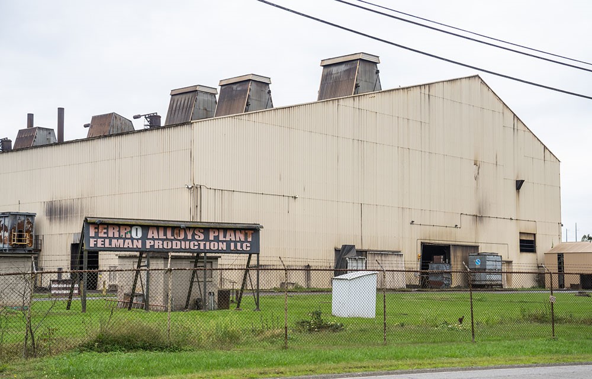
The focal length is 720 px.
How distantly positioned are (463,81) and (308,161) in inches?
694

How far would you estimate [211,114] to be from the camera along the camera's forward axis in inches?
2281

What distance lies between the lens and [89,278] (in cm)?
4494

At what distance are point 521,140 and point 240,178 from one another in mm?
28658

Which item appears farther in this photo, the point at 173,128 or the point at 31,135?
the point at 31,135

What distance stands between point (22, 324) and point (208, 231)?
9.54 metres

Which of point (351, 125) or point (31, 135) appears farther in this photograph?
point (31, 135)

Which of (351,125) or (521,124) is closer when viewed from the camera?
(351,125)

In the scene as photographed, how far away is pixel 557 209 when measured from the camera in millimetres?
63719

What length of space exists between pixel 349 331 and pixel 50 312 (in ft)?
37.7

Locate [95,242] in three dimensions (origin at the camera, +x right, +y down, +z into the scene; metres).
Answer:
(-7.56, 2.00, 27.09)

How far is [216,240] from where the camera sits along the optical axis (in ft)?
97.5

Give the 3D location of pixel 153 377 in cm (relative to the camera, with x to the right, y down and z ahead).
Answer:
(-264, 348, 1330)

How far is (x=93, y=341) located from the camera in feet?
52.5

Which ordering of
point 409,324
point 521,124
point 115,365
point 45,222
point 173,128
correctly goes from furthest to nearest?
point 521,124 > point 45,222 > point 173,128 > point 409,324 > point 115,365

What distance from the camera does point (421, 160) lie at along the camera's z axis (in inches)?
2101

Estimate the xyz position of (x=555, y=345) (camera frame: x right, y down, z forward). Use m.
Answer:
(6.80, 4.09, 18.84)

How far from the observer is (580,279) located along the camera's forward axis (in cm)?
5647

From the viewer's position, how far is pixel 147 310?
27.1 meters

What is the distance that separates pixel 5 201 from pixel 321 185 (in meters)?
25.0

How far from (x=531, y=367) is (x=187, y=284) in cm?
1636

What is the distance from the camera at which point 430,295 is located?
3878 cm

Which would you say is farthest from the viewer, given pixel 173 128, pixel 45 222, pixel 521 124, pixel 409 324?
pixel 521 124
